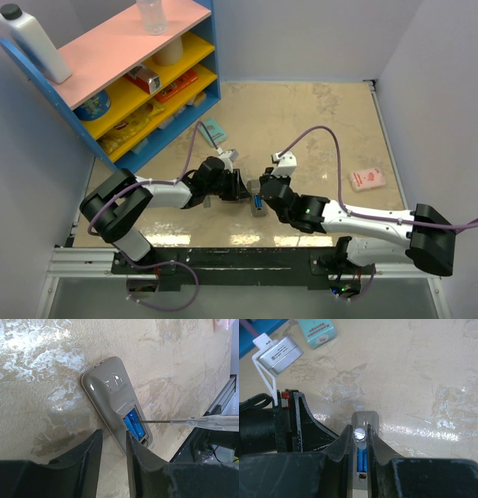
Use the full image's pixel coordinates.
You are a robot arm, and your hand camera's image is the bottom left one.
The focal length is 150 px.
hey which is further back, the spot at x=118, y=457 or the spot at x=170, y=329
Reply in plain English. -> The spot at x=170, y=329, it's more distant.
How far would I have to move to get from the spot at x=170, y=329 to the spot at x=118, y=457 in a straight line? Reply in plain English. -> Estimated: 20.9 cm.
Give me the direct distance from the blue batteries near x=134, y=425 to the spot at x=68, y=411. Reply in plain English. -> Approximately 7.7 cm.
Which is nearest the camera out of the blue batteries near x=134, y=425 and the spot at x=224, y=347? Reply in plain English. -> The closer one is the blue batteries near x=134, y=425.
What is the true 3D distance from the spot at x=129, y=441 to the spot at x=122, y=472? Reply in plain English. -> Around 11.2 cm, point to point.
